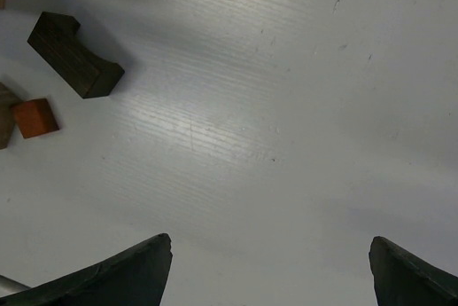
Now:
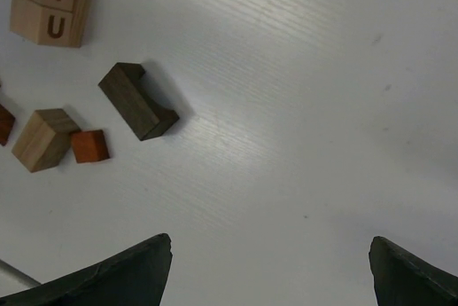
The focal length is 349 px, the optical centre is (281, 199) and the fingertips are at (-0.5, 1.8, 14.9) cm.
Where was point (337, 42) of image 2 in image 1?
out of view
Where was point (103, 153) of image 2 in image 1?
[50, 123]
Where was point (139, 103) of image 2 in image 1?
[76, 57]
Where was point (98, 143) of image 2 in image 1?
[43, 112]
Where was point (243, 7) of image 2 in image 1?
out of view
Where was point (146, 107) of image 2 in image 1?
[84, 61]
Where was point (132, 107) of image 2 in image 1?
[68, 62]
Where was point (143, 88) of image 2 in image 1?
[78, 40]
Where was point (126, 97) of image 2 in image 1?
[59, 50]
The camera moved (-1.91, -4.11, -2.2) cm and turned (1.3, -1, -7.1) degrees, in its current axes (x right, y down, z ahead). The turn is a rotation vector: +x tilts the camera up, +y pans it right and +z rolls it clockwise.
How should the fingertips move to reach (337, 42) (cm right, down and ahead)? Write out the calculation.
Same point in image 1: out of view, so can't triangulate
Depth by eye ≈ 25.9 cm
Right of the camera ≈ 4.1 cm
Down from the camera ≈ -11.8 cm
Offset = (right, down, depth) - fingertips = (4.1, -11.8, 25.9) - (-0.5, 1.8, 14.9) = (4.6, -13.6, 11.0) cm
Would closing now pinch that exact spot? no
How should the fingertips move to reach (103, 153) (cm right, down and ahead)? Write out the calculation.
Same point in image 1: (50, 123)
Lens distortion: small
Without the rotation = (50, 123) rotated by (-1.3, 1, 7.1) degrees = (70, 105)
Shift in y = 105 - 153 = -48 px
Pixels from centre = 105 - 199 = -94 px
Depth = (focal length · move down - pixels from centre · move ahead) / shift = (349 · (-4.11) - (-94) · (-2.2)) / (-48) = (-1434.39 - 206.8) / (-48) = -1641.19 / (-48) = 34.2 cm
Right of the camera ≈ -17.7 cm
Down from the camera ≈ -4.6 cm
Offset = (right, down, depth) - fingertips = (-17.7, -4.6, 34.2) - (-0.5, 1.8, 14.9) = (-17.2, -6.4, 19.3) cm
Would closing now pinch that exact spot? no
